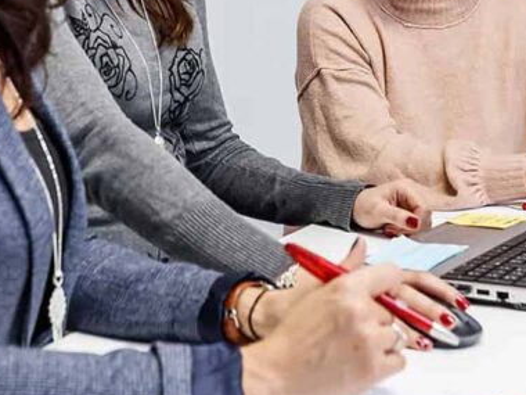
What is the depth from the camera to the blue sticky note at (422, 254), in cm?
141.1
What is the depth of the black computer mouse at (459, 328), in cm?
113.2
